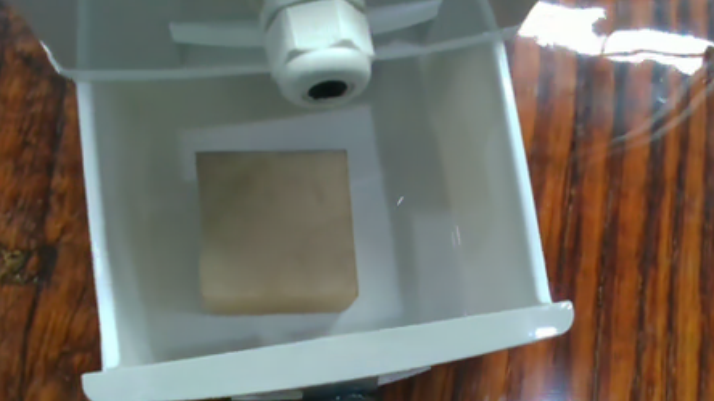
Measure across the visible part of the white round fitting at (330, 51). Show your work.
True size ≈ 2.8 cm
Edges: (266, 51), (373, 51)
Apparent size = 373 - 266 = 107 px
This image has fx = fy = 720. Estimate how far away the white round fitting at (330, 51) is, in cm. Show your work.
Distance from the camera = focal length × true size / apparent size = 720 × 2.8 / 107 = 18.8 cm
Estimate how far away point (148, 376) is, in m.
0.185
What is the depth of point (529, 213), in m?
0.256
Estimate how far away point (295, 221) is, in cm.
27.5
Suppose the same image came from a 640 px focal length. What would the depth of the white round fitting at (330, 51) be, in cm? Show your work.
Distance from the camera = focal length × true size / apparent size = 640 × 2.8 / 107 = 16.7 cm
